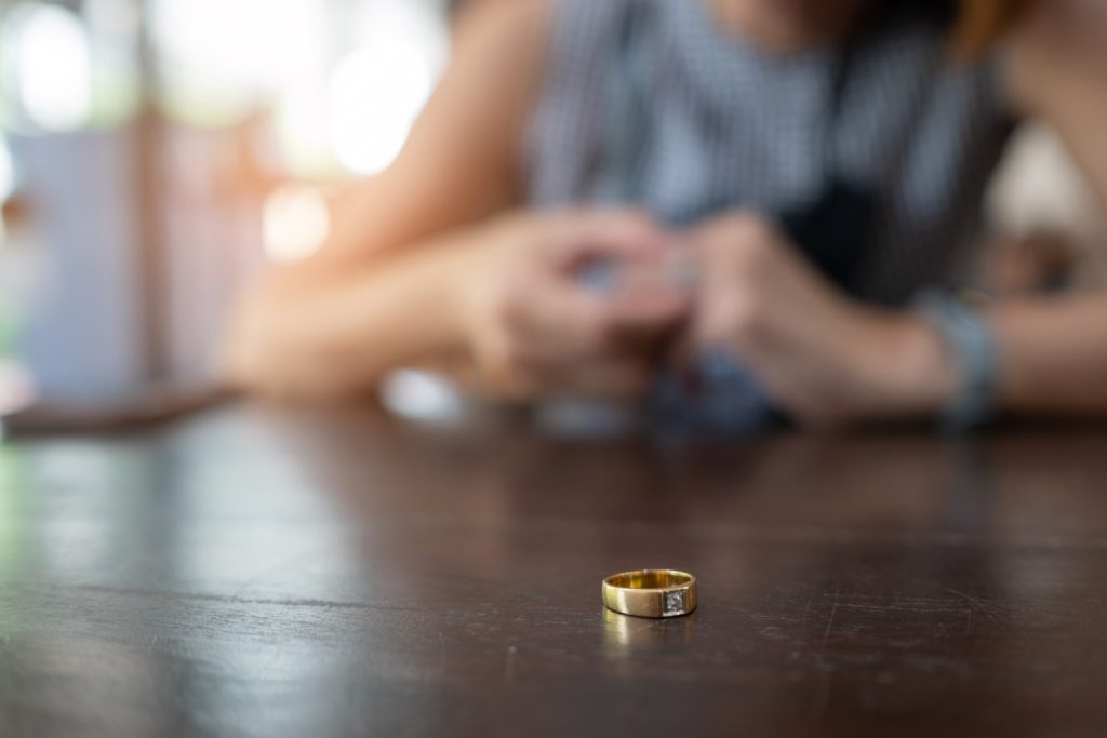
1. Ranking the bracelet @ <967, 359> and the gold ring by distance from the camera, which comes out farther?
bracelet
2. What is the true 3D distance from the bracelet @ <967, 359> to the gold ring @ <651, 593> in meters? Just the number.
0.355
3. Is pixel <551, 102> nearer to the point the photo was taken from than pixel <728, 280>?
no
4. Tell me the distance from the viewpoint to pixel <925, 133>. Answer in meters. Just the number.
0.888
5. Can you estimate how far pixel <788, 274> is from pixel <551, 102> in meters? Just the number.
0.209
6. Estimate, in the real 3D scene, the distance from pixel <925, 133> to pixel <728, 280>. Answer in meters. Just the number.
0.185
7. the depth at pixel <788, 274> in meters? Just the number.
0.766
